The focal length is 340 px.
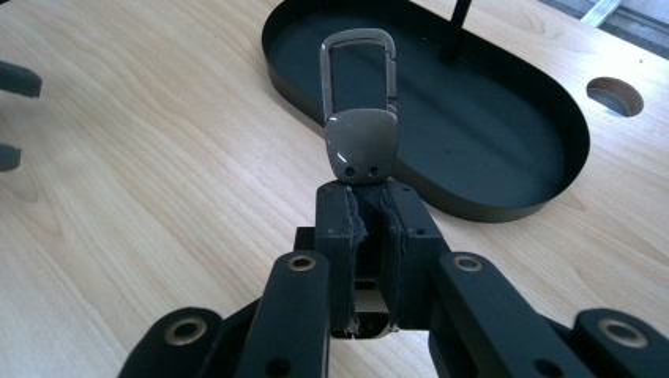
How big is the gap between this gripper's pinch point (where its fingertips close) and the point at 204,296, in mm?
167

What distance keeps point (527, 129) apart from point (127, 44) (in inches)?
15.44

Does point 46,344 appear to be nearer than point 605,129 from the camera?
Yes

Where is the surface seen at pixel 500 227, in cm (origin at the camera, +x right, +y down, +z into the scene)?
(12.6, 2.9, 25.7)

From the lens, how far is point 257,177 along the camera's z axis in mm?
275

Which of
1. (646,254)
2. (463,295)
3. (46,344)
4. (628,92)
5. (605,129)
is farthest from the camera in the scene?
(628,92)

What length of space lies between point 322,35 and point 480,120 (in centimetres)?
17.8

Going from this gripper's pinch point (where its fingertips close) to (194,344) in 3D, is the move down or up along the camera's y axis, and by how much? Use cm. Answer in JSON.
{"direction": "down", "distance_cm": 1.8}

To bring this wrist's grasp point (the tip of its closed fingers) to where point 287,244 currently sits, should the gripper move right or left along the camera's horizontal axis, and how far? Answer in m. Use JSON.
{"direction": "left", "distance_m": 0.042}

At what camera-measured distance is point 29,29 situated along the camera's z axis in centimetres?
35.4

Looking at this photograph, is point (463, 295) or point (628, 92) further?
point (628, 92)

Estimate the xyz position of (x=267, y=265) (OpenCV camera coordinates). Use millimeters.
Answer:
(-47, 54, 242)

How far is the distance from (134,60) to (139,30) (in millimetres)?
44

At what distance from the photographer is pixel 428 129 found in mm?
296

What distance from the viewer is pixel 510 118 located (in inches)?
11.87

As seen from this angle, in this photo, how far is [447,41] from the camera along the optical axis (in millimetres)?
316

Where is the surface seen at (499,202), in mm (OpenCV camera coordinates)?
(128, 11, 264)

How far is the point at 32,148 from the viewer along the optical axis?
0.29 m

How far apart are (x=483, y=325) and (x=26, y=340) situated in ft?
0.93

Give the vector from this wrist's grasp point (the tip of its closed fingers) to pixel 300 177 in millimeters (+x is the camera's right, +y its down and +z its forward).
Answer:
(-36, -16, 163)

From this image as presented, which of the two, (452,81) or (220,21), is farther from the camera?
(220,21)

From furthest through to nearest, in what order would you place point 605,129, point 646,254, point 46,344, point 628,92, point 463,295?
point 628,92
point 605,129
point 646,254
point 46,344
point 463,295

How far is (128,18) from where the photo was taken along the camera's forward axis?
364mm

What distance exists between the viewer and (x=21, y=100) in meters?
0.31

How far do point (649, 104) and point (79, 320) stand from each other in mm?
496

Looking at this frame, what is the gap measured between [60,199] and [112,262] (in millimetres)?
74

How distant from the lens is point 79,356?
8.41 inches
